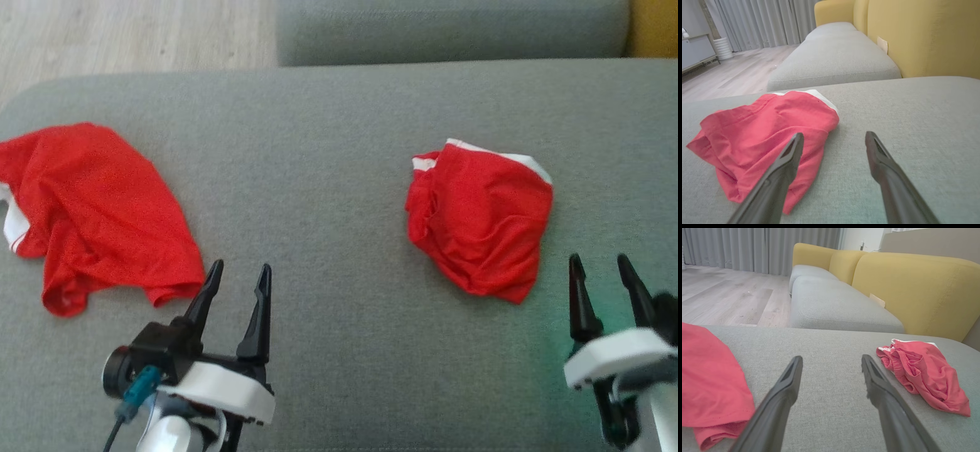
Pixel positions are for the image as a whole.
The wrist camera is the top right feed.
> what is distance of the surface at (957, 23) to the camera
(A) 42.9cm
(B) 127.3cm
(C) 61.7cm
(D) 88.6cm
(A) 42.9cm
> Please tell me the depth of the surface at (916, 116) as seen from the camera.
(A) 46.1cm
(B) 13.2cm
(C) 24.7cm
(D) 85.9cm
(C) 24.7cm
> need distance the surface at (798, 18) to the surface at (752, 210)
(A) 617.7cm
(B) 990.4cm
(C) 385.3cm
(C) 385.3cm
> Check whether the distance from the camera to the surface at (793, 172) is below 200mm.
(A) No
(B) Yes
(B) Yes
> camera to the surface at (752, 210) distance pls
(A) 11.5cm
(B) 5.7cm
(B) 5.7cm
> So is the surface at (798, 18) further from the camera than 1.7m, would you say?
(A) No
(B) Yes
(B) Yes
